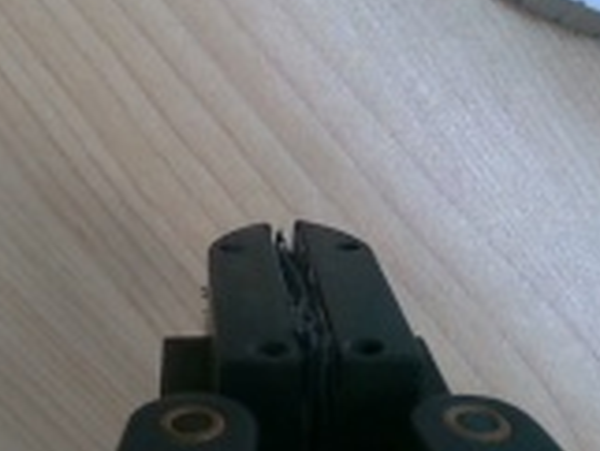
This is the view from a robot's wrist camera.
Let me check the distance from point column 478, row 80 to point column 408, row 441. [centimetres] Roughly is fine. around 14 centimetres
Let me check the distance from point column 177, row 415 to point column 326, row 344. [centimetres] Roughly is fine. around 2 centimetres
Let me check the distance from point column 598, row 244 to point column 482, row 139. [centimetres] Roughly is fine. around 4 centimetres
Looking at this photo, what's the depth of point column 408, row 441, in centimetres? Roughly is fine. around 7 centimetres
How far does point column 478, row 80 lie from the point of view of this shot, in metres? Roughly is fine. around 0.20 metres
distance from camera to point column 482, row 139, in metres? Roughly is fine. around 0.20 metres
